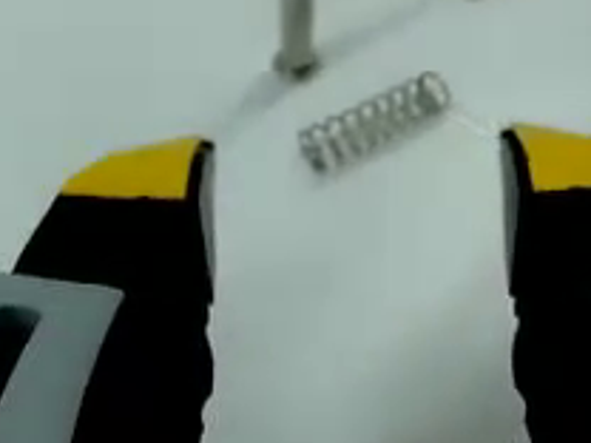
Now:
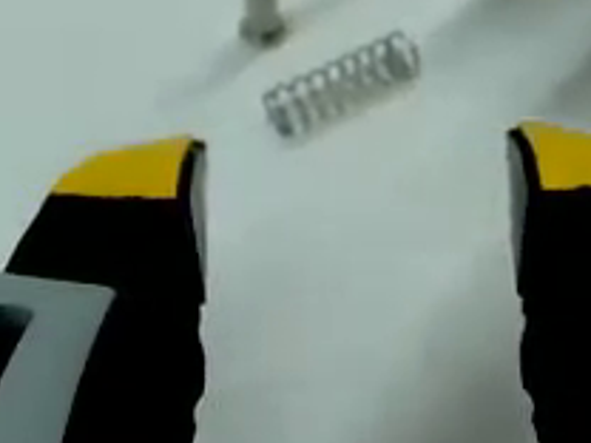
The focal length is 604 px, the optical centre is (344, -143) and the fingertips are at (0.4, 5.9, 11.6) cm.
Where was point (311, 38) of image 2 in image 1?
[343, 73]
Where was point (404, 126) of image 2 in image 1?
[434, 162]
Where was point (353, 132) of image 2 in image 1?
[385, 167]
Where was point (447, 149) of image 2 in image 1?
[472, 180]
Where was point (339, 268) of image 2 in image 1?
[366, 300]
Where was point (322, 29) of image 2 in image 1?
[355, 65]
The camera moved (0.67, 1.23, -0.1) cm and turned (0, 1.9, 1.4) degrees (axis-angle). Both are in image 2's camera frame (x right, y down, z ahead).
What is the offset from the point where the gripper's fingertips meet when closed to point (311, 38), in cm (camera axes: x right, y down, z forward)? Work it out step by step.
In image 1: (343, 73)
Lens distortion: too large to triangulate
Depth ≈ 20.6 cm
Right of the camera ≈ -1.2 cm
Down from the camera ≈ 6.4 cm
Offset = (right, down, depth) - fingertips = (-1.2, 6.4, 20.6) - (0.4, 5.9, 11.6) = (-1.6, 0.5, 9.0) cm
If I closed now, would that point be between the fingertips? no
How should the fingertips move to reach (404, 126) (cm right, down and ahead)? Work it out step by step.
In image 1: (434, 162)
Lens distortion: too large to triangulate
Depth ≈ 17.4 cm
Right of the camera ≈ 1.9 cm
Down from the camera ≈ 8.4 cm
Offset = (right, down, depth) - fingertips = (1.9, 8.4, 17.4) - (0.4, 5.9, 11.6) = (1.5, 2.5, 5.8) cm
If I closed now, would that point be between the fingertips? no
